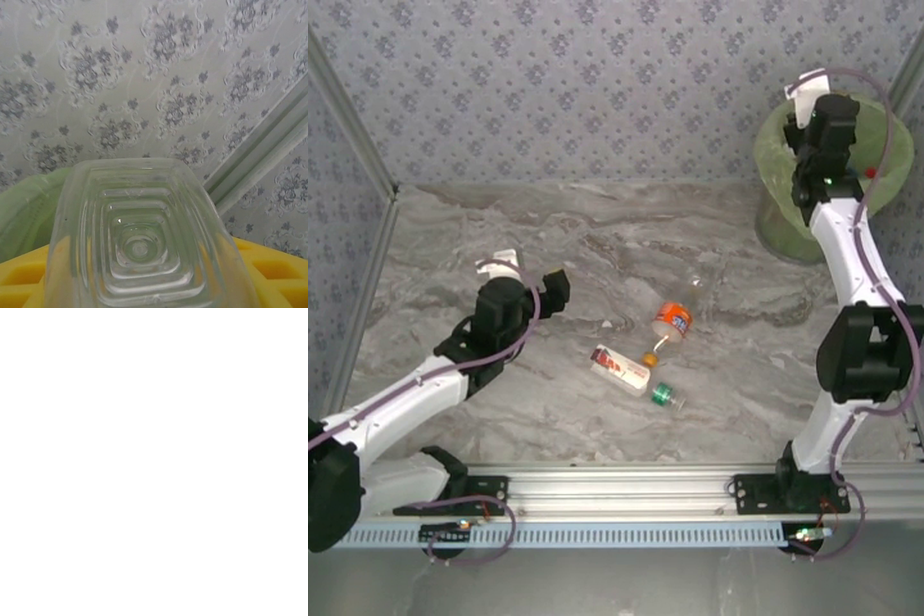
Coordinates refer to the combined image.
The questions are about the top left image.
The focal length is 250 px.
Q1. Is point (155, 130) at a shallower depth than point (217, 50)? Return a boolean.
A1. false

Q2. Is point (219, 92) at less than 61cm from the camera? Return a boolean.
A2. true

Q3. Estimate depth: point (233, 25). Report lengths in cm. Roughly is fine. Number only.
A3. 26

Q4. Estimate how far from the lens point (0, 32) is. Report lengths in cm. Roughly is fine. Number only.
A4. 22

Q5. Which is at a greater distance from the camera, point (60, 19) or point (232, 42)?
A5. point (232, 42)

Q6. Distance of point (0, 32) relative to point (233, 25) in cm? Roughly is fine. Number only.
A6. 22

